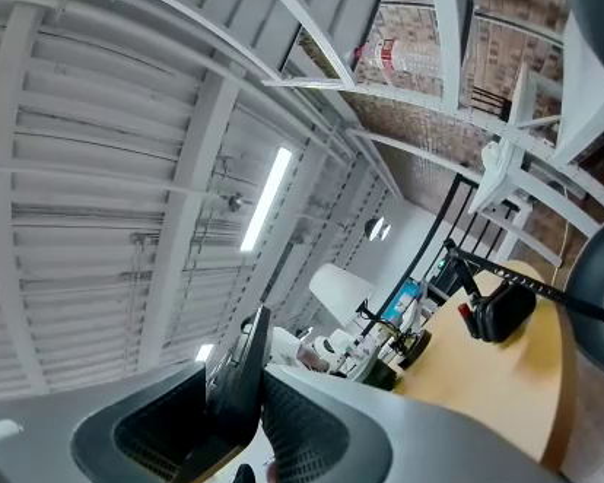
<question>Measure the point at <83, 110> to the point at <82, 177>, straight line. Measure in metres. Roughly is fine.</question>
<answer>0.6 m</answer>
<question>Compute the depth of the point at <82, 177> in camera coordinates. Measure in metres. Roughly is fine.</question>
<answer>1.2 m</answer>
<question>Tell me if the point at <115, 110> is farther away than the point at <83, 110>. (yes/no)</question>
<answer>yes</answer>
<question>So how far away from us is the point at <64, 177> in this picture? Measure in metres. Roughly is fine.</question>
<answer>1.1 m</answer>
<question>Quick one: depth of the point at <441, 215>? Measure in metres. Roughly is fine.</question>
<answer>2.8 m</answer>
<question>When you look at this picture and think about how far things are from the camera, which would you say is nearer, the point at <155, 194> or the point at <264, 143>?</question>
<answer>the point at <155, 194></answer>
